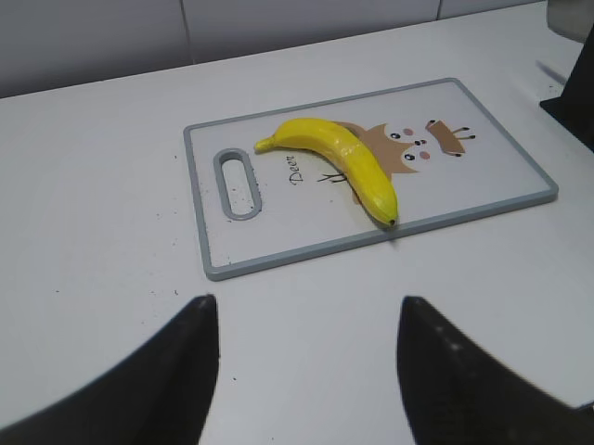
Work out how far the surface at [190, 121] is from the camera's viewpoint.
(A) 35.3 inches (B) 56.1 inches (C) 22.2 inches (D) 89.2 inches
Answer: C
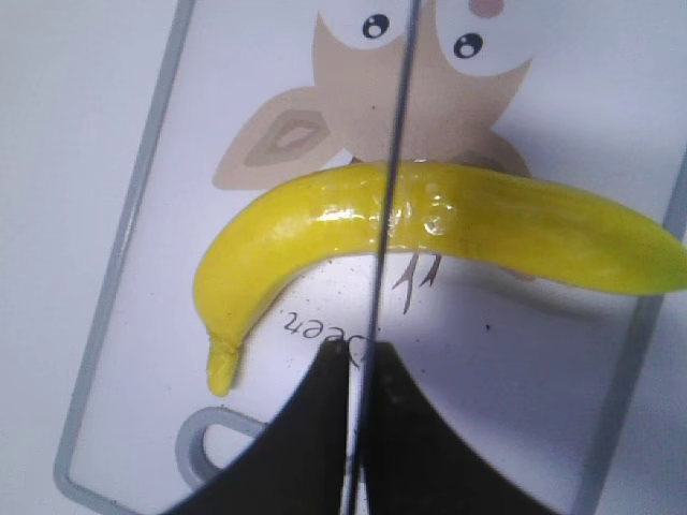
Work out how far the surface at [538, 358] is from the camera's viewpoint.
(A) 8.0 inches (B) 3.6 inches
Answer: A
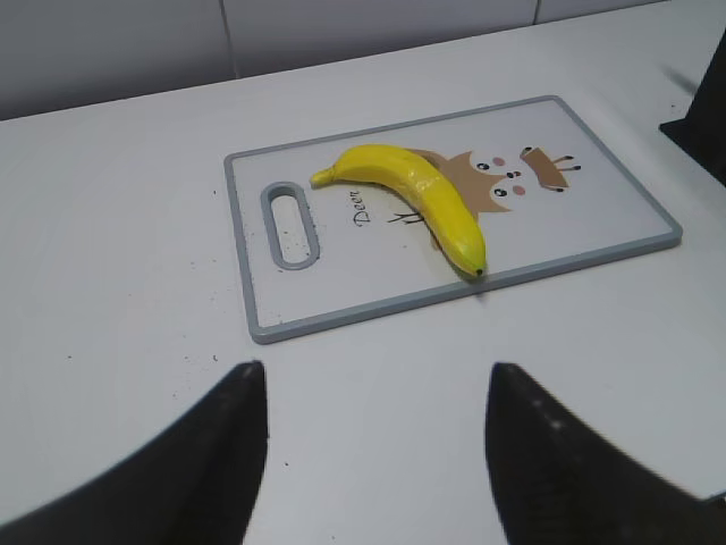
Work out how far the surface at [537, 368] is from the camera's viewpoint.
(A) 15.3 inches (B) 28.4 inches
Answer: A
